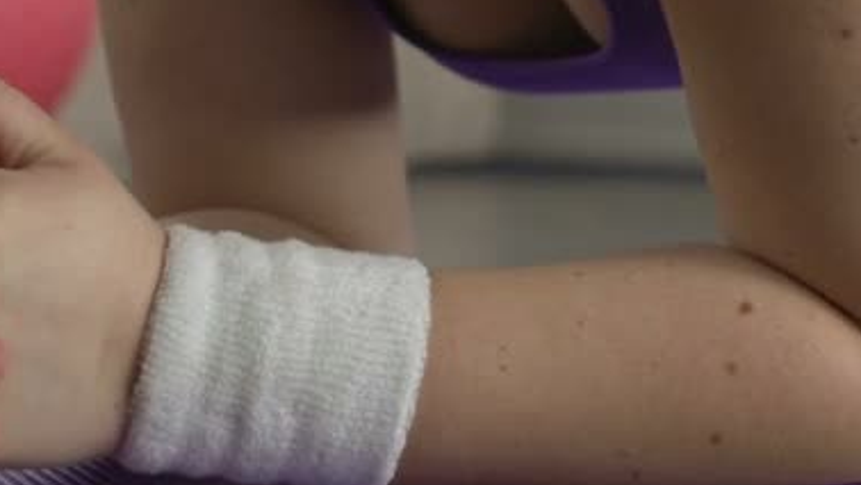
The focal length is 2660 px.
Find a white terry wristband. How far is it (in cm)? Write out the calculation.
Location: (279, 365)
Edges: (137, 381), (424, 347)
Size in pixels = √((424 - 137)² + (381 - 347)²) = 289 px
Real size ≈ 7.8 cm
Depth = focal length × real size / size in pixels = 2660 × 7.8 / 289 = 71.8 cm
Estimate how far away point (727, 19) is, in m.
0.75
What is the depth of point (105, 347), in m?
0.71
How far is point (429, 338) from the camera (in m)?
0.73
